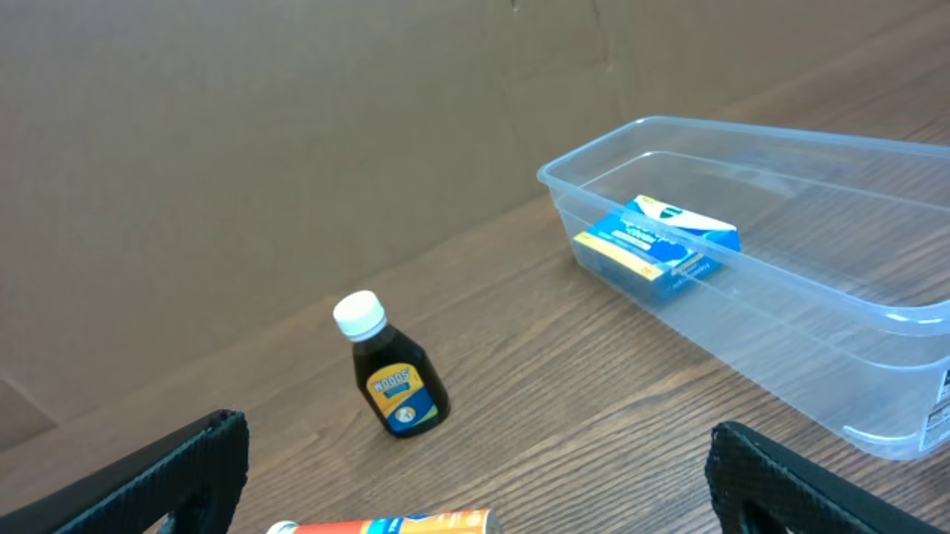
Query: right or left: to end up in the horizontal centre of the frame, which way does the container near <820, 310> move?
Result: left
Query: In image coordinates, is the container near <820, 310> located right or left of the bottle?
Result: right
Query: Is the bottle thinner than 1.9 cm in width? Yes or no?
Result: No
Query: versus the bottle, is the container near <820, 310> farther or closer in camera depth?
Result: closer
